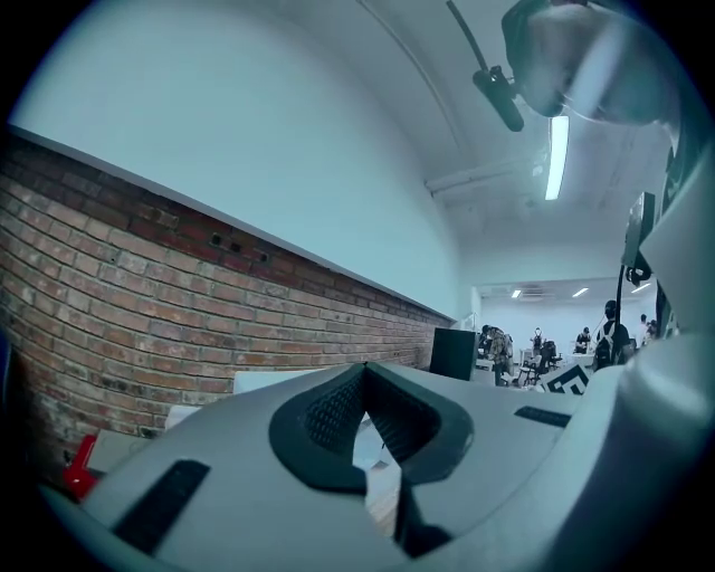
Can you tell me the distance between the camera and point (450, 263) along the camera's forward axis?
2.405 metres

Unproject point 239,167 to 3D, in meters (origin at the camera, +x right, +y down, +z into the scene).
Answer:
(-0.409, -0.395, 0.437)

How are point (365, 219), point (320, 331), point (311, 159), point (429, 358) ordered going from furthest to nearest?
point (429, 358), point (365, 219), point (320, 331), point (311, 159)

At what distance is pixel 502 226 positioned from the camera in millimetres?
2645

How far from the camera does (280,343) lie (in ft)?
2.204

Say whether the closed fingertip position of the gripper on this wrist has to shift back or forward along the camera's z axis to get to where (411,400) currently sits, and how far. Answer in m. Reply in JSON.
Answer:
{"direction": "back", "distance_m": 0.041}

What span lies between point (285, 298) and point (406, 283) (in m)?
0.878

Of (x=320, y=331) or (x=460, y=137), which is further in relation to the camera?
(x=460, y=137)

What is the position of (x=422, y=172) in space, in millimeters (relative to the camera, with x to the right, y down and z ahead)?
(747, -1300, 1719)

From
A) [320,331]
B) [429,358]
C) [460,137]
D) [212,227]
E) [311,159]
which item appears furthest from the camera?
[429,358]

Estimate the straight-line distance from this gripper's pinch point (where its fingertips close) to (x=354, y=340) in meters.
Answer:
0.947

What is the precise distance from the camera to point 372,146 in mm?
997

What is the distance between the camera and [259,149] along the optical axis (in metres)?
0.480

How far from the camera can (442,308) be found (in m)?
2.019

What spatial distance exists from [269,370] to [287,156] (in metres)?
0.894

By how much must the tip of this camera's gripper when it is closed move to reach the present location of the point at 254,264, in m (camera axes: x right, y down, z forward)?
(-0.428, -0.127, 0.499)

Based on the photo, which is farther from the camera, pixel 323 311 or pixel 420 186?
pixel 420 186

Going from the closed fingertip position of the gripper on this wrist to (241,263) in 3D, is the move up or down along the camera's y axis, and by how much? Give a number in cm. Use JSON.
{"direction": "up", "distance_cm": 12.9}

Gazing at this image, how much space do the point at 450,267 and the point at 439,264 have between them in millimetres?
628

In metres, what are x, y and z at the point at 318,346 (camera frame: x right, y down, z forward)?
(-0.206, 0.328, 0.815)

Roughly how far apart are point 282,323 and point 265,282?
0.628ft

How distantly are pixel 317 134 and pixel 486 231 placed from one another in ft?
11.470

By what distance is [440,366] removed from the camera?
1.439 meters

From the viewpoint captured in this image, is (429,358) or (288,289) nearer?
(288,289)

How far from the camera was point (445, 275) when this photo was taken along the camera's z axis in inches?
83.53

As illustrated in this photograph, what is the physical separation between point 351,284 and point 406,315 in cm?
75.4

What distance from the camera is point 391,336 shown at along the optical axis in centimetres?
131.8
